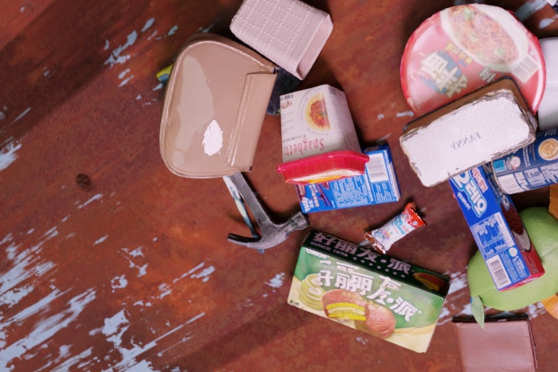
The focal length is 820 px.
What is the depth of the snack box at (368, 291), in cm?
130.2
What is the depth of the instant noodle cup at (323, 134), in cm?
117.6
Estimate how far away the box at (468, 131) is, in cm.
108.6
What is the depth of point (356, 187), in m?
1.24
